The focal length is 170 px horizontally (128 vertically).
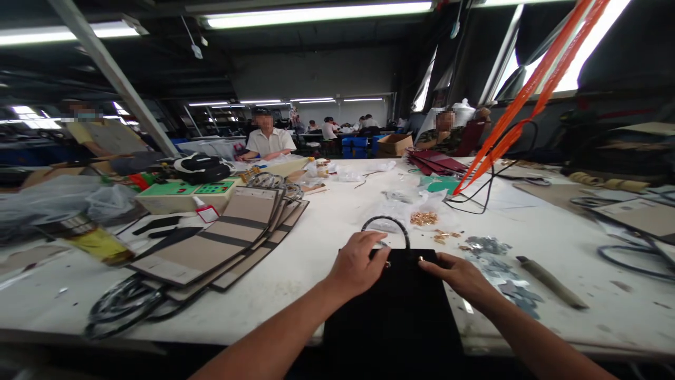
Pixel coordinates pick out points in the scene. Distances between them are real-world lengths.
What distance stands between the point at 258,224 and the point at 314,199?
1.045 ft

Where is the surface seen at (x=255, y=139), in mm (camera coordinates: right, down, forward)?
(-1056, -820, 1980)

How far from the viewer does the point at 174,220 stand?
2.337 feet

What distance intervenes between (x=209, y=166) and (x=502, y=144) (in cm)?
112.4

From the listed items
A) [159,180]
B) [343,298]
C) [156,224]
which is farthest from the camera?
[159,180]

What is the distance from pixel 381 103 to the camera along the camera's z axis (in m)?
5.739

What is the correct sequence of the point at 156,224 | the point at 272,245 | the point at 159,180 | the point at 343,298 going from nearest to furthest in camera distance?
the point at 343,298
the point at 272,245
the point at 156,224
the point at 159,180

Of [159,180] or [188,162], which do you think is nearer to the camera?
[188,162]

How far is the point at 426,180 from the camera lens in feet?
2.872

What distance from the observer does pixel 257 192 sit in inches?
25.95

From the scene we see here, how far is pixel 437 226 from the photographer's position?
623 millimetres

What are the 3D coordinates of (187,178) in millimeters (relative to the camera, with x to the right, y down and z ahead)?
(-726, -74, 771)

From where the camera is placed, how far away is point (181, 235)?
610mm

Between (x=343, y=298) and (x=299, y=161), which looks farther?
(x=299, y=161)

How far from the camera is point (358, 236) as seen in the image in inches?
12.66

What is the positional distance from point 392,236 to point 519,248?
0.384 metres

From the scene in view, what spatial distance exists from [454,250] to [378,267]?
0.377 metres

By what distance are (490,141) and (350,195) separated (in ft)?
2.029

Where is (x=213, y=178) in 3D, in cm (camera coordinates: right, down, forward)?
(-62.1, -7.7, 79.2)

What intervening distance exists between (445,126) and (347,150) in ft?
7.163

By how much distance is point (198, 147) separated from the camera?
448.7 cm

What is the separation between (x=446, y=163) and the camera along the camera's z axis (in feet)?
4.097
